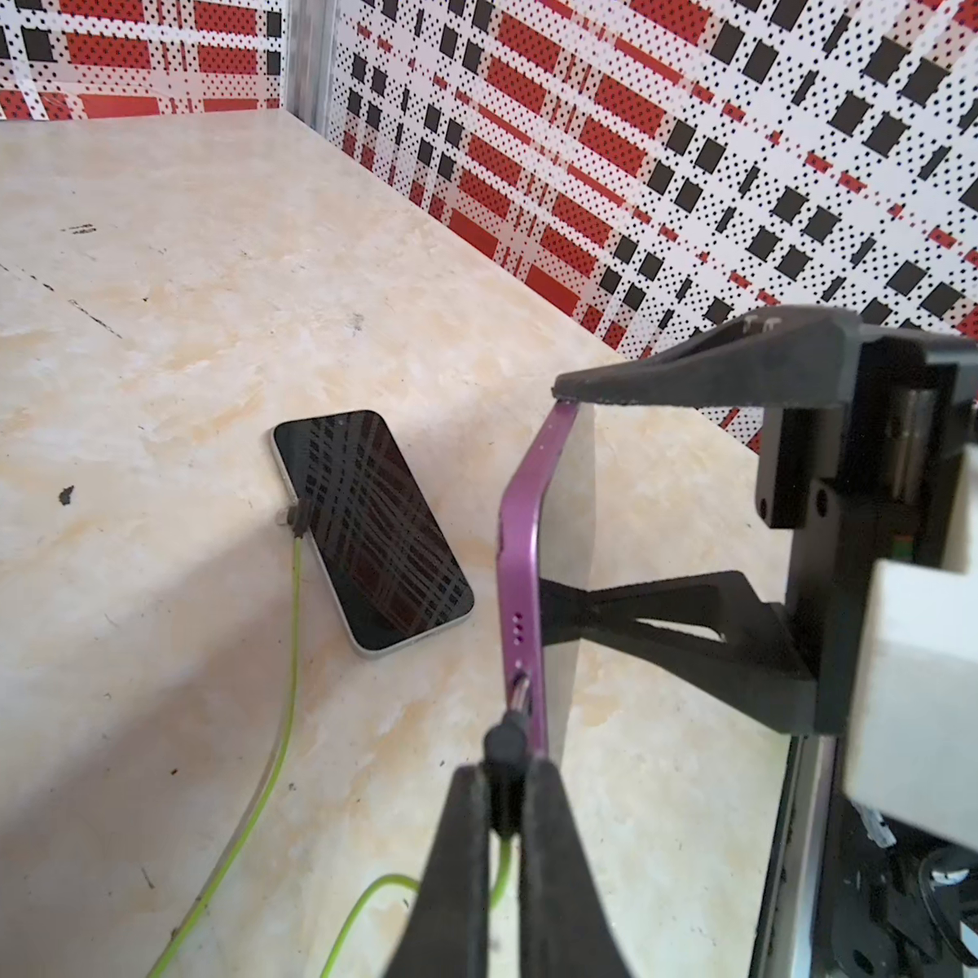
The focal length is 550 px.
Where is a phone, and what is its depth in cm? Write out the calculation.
Location: (392, 568)
Edge pixels: (314, 546), (425, 500)
Size in pixels = √((425 − 314)² + (546 − 500)²) = 120 px
Actual size ≈ 7.0 cm
Distance = focal length × actual size / size in pixels = 550 × 7.0 / 120 = 32.1 cm
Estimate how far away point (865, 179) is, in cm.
43.7
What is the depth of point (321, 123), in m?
0.67
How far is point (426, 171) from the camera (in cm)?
64.1
